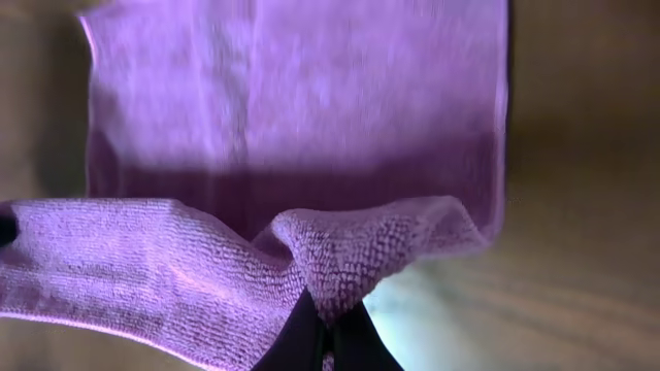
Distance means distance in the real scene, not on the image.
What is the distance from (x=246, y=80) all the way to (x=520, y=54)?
0.150 metres

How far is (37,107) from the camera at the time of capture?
298 millimetres

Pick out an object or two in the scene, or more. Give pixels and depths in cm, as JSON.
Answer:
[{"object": "cloth", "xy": [299, 93], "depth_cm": 19.4}]

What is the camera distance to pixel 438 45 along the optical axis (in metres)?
0.167

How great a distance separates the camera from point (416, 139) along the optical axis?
166 millimetres

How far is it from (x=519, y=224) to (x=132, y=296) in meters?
0.200

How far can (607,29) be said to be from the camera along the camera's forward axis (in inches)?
5.68

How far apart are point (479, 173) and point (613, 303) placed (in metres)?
0.077

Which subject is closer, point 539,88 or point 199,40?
point 539,88

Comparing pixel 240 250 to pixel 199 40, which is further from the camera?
pixel 199 40

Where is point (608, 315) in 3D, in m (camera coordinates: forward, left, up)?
(0.142, -0.121, -0.057)

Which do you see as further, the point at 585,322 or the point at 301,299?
the point at 585,322

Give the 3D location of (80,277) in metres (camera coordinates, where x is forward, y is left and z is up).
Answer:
(0.190, 0.141, -0.054)

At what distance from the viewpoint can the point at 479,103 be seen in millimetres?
161

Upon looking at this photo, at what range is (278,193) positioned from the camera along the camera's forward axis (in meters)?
0.197

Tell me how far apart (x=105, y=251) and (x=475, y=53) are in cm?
22.1

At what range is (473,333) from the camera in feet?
0.529

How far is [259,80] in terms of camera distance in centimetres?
20.4
